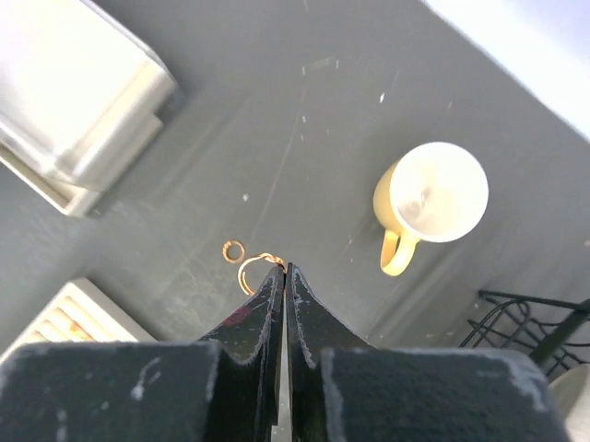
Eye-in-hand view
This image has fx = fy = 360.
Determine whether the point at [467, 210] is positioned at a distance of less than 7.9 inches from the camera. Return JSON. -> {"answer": false}
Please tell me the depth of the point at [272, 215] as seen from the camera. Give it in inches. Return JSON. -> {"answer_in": 15.4}
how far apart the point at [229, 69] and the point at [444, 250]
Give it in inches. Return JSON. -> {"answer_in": 12.2}
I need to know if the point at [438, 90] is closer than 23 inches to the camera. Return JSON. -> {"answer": true}
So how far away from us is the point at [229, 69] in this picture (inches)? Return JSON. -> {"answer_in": 15.6}
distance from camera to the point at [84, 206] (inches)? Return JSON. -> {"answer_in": 14.5}
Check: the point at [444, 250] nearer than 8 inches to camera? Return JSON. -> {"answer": false}
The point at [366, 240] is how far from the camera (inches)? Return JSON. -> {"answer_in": 15.5}
